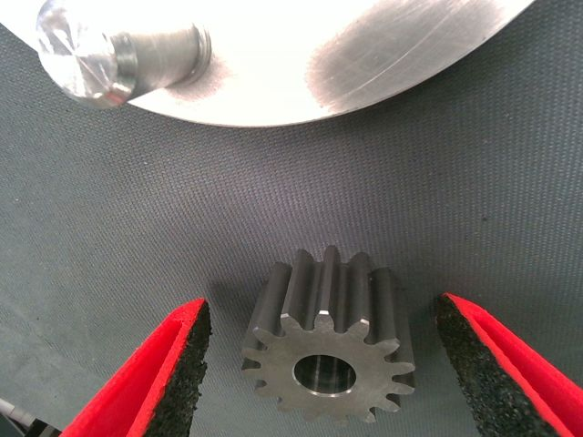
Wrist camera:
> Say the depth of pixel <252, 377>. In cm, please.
Approx. 9 centimeters
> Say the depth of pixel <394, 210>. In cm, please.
Approx. 9 centimeters
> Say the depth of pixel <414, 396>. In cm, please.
Approx. 12 centimeters
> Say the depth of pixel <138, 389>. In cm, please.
Approx. 7 centimeters
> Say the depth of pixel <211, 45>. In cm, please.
Approx. 7 centimeters
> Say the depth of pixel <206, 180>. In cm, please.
Approx. 9 centimeters
